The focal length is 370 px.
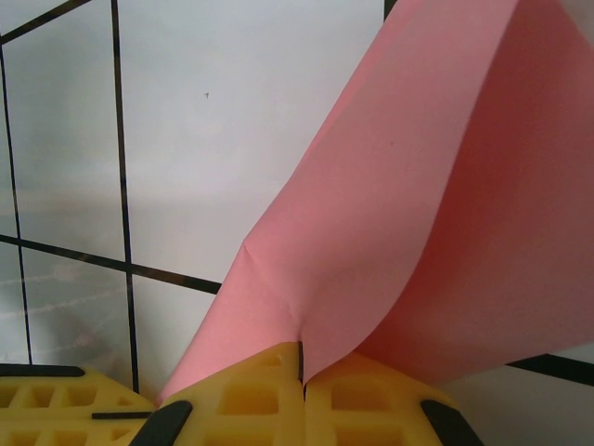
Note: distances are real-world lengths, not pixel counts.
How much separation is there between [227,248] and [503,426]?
0.258 feet

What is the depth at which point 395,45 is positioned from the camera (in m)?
0.07

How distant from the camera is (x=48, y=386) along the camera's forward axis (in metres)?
0.13

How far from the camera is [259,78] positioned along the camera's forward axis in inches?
3.76

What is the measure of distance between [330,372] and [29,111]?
0.604 feet

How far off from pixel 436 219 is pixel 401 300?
0.02 metres

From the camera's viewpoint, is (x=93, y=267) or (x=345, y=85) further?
(x=93, y=267)

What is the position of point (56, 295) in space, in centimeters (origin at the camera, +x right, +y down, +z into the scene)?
(-11.6, 3.3, 17.5)

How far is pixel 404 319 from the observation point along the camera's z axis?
0.251 ft

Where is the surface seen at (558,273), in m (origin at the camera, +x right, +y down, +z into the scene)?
(0.044, 0.008, 0.061)

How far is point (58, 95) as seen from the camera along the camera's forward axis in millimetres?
154

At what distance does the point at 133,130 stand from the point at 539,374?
13.4 centimetres

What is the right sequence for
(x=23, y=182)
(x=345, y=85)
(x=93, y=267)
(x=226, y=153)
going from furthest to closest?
(x=23, y=182)
(x=93, y=267)
(x=226, y=153)
(x=345, y=85)

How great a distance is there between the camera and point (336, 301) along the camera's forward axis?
0.08m

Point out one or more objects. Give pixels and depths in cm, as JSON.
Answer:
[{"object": "sheet", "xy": [418, 232], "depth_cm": 7.2}]

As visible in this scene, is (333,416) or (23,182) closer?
(333,416)

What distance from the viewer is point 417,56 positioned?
68 mm

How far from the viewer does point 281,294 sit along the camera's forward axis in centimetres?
9.3
